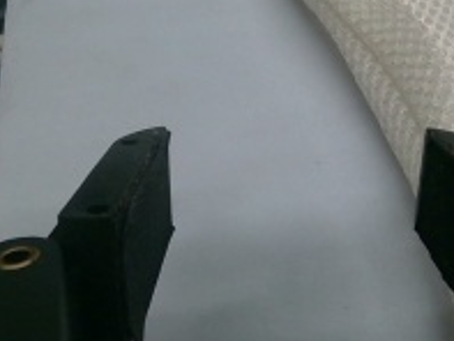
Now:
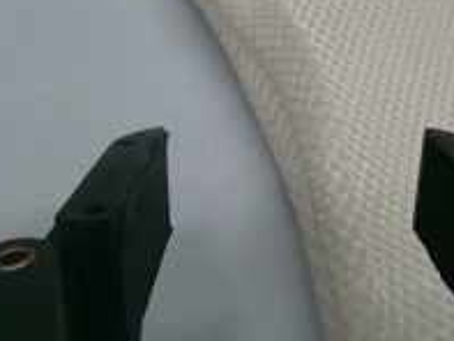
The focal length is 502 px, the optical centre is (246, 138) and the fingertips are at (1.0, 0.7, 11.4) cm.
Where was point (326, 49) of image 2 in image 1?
[444, 45]
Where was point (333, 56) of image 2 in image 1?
[452, 52]
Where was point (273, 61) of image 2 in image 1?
[392, 55]
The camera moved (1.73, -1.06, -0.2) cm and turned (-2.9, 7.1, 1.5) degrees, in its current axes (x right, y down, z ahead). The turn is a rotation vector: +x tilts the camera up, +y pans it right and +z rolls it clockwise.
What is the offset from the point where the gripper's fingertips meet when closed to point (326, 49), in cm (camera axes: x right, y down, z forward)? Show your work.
Match in image 1: (444, 45)
Lens distortion: small
Corrected for the turn = (444, 45) rotated by (2.9, -7.1, -1.5) degrees = (374, 18)
Parallax in x = 374 - 326 = 48 px
Pixels from centre = 374 - 246 = 128 px
Depth = (focal length × move right - pixels from centre × move ahead) / parallax = (502 × 1.73 - 128 × (-0.2)) / 48 = (868.46 - (-25.6)) / 48 = 894.06 / 48 = 18.6 cm
Right of the camera = (x - centre x) × depth / focal length = (326 - 246) × 18.6 / 502 = 3.0 cm
Down from the camera = (y - centre y) × depth / focal length = (49 - 138) × 18.6 / 502 = -3.3 cm
Offset = (right, down, depth) - fingertips = (3.0, -3.3, 18.6) - (1.0, 0.7, 11.4) = (2.0, -4.0, 7.2) cm
Between the fingers? no
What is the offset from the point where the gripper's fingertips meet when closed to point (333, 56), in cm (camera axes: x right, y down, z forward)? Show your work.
Match in image 1: (452, 52)
Lens distortion: small
Corrected for the turn = (452, 52) rotated by (2.9, -7.1, -1.5) degrees = (382, 25)
Parallax in x = 382 - 333 = 49 px
Pixels from centre = 382 - 246 = 136 px
Depth = (focal length × move right - pixels from centre × move ahead) / parallax = (502 × 1.73 - 136 × (-0.2)) / 49 = (868.46 - (-27.2)) / 49 = 895.66 / 49 = 18.3 cm
Right of the camera = (x - centre x) × depth / focal length = (333 - 246) × 18.3 / 502 = 3.2 cm
Down from the camera = (y - centre y) × depth / focal length = (56 - 138) × 18.3 / 502 = -3.0 cm
Offset = (right, down, depth) - fingertips = (3.2, -3.0, 18.3) - (1.0, 0.7, 11.4) = (2.2, -3.7, 6.9) cm
Between the fingers? no
